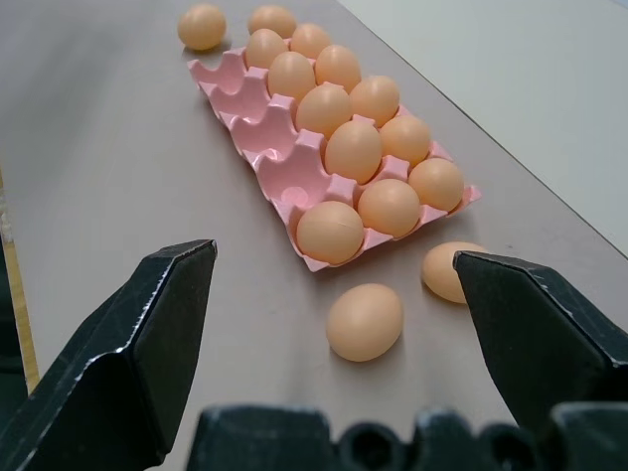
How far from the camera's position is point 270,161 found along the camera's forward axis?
26.7 cm

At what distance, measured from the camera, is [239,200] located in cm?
28.9

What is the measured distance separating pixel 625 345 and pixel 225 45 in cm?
44.6

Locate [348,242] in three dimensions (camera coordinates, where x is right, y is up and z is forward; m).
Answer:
(0.020, -0.004, 0.227)

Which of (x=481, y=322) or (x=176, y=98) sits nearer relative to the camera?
(x=481, y=322)

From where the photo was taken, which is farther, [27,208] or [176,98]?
[176,98]

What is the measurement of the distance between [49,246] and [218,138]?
150mm

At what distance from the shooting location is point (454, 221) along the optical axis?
28.8 cm

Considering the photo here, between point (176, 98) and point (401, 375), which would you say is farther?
point (176, 98)

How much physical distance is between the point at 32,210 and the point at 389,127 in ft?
0.858

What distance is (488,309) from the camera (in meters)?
0.088

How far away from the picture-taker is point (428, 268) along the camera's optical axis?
0.242 metres

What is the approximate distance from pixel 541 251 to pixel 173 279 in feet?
0.892

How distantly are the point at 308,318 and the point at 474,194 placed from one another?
0.472 ft

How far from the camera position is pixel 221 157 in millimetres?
315

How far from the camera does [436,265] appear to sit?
9.35 inches

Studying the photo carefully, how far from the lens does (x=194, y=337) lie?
8.2 cm

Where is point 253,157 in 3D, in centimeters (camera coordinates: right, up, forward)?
(-4.3, 5.6, 27.9)

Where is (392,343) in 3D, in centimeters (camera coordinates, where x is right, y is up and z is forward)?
(4.1, -5.6, 20.6)

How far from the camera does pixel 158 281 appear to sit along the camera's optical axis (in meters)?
0.067

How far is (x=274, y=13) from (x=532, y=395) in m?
0.406

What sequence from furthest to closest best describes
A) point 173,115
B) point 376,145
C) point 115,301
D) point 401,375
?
1. point 173,115
2. point 376,145
3. point 401,375
4. point 115,301

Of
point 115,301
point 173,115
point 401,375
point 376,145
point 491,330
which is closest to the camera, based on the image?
point 115,301
